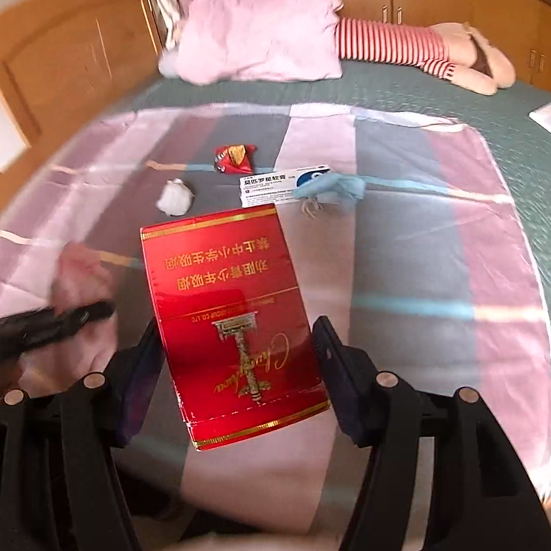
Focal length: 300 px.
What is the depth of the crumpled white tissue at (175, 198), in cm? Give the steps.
Real size ≈ 5.2 cm
Endpoints: (161, 191), (191, 206)
Size in the image = √((191 - 161)² + (206 - 191)²) = 34 px
Distance from the camera = focal length × real size / size in the image = 300 × 5.2 / 34 = 45.9 cm
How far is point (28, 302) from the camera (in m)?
0.378
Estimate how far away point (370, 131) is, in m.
0.507
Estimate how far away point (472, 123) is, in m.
0.508
